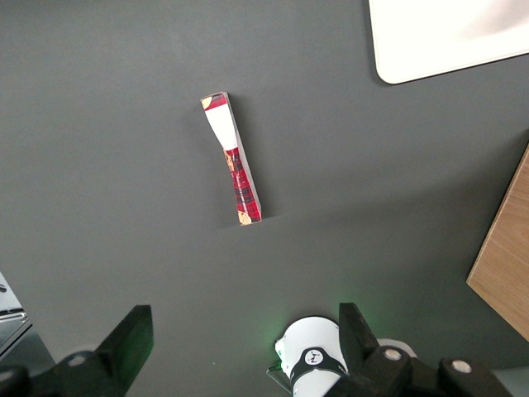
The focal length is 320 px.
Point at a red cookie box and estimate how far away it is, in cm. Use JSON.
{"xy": [232, 158], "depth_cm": 56.0}
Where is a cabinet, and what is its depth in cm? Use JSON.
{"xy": [508, 265], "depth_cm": 59.7}
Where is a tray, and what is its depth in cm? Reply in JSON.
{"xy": [430, 46], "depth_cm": 55.9}
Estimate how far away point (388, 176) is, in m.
0.641
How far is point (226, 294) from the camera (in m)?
0.747
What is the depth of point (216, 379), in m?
0.835
